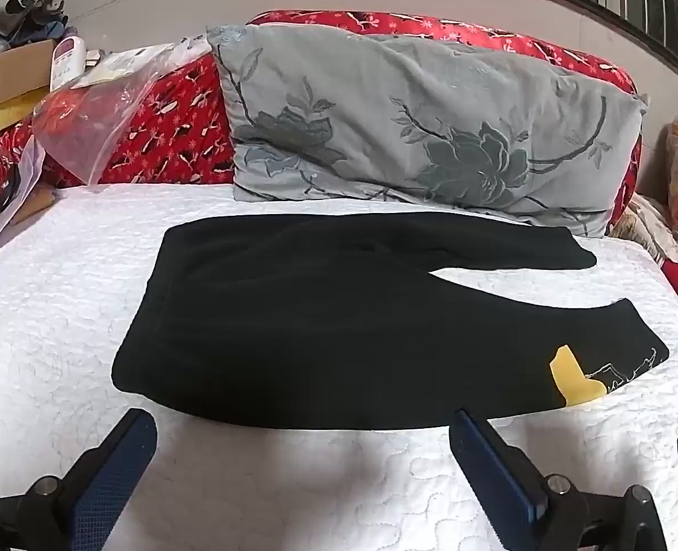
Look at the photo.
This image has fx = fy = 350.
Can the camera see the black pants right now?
yes

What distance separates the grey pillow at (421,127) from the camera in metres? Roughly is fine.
0.42

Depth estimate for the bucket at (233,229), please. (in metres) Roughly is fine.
not found

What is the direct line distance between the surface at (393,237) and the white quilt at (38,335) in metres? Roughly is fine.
0.38

